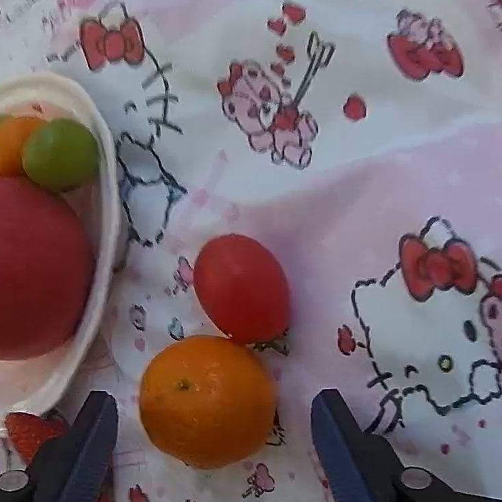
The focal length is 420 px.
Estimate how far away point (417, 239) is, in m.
0.111
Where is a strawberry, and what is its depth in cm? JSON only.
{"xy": [28, 431], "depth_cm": 15.0}
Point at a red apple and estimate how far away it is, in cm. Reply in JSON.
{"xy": [2, 256], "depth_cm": 14.0}
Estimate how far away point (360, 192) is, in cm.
12.4
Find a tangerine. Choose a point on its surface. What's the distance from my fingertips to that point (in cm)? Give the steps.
Where the fingertips would meet: at (217, 408), depth ≈ 12.9 cm
Tangerine: at (205, 391), depth ≈ 11.8 cm
Ahead = object depth - fingertip depth = 11.8 - 12.9 = -1.1 cm
Right of the fingertips ≈ -0.3 cm
Down from the fingertips ≈ -0.8 cm
Straight-line distance = sqrt(ahead^2 + right^2 + down^2) = sqrt((-1.1)^2 + (-0.3)^2 + (-0.8)^2) = 1.4 cm
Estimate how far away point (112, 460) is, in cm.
16.3
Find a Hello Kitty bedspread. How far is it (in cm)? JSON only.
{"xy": [477, 82], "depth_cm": 10.6}
